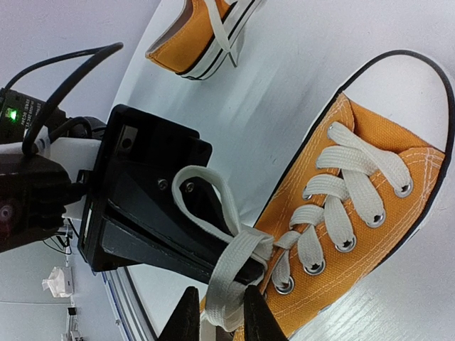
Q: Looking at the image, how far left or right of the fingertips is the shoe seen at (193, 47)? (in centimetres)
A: Just about 3.2 centimetres left.
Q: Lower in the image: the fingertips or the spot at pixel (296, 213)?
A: The fingertips are lower in the image.
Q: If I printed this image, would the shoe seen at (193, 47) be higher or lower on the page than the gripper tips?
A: In the image, the shoe seen at (193, 47) appears higher than the gripper tips.
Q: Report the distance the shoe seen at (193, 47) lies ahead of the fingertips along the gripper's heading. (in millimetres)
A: Still 208 millimetres.
